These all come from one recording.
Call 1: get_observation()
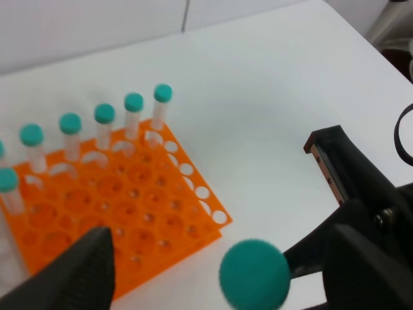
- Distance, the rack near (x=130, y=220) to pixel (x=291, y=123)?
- The distance is about 31.0 cm.
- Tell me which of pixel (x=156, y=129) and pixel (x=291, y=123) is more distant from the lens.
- Pixel (x=291, y=123) is more distant.
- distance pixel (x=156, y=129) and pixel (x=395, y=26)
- Just about 83.3 cm.
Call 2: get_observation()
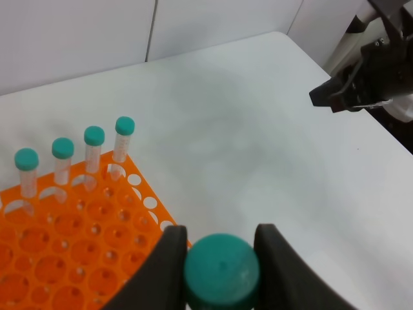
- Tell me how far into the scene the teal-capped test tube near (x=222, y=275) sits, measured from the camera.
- Maybe 10.3 cm.
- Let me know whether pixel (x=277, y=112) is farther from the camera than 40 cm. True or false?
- True.
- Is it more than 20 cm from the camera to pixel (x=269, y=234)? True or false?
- False.
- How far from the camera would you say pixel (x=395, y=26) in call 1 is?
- Pixel (x=395, y=26) in call 1 sits about 102.9 cm away.
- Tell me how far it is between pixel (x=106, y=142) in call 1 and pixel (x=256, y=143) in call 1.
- I'd say 22.6 cm.
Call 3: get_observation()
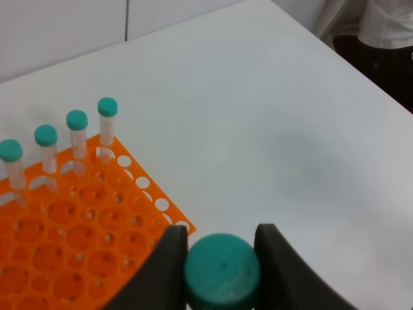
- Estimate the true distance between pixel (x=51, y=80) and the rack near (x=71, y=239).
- Approximately 25.4 cm.
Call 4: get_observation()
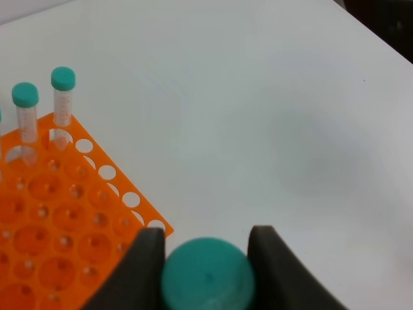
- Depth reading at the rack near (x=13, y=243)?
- Somewhere near 39.6 cm.
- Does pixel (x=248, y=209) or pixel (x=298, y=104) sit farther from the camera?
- I think pixel (x=298, y=104).
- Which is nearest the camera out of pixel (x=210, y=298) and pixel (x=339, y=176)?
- That's pixel (x=210, y=298).
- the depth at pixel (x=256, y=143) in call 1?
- Estimated at 57.0 cm.
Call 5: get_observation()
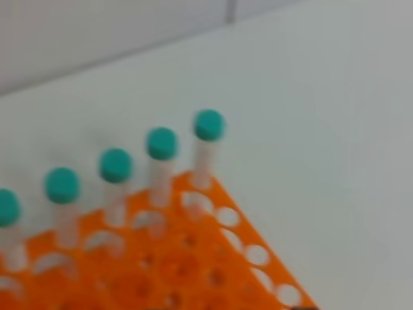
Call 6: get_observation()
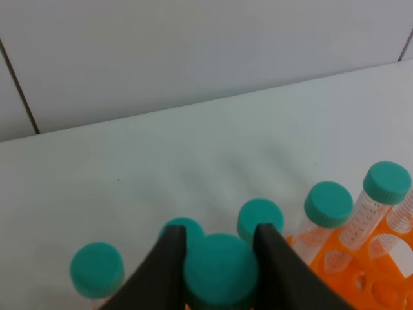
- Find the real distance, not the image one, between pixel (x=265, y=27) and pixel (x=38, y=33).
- About 19.8 cm.
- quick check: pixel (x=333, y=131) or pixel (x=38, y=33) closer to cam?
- Pixel (x=38, y=33), by the look of it.
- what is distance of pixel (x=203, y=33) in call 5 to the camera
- It's about 64.9 cm away.
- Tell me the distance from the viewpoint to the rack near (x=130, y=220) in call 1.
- Estimated at 41.6 cm.
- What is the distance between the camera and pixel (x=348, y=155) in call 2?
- Its depth is about 64.6 cm.
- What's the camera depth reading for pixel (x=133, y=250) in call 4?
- That's 10.6 cm.
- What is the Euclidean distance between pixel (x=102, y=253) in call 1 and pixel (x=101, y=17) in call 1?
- Around 51.1 cm, point to point.
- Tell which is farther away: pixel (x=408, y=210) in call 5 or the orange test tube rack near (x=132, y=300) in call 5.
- That would be pixel (x=408, y=210) in call 5.
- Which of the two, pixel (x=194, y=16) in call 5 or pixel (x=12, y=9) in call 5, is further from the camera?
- Pixel (x=194, y=16) in call 5 is the farther one.
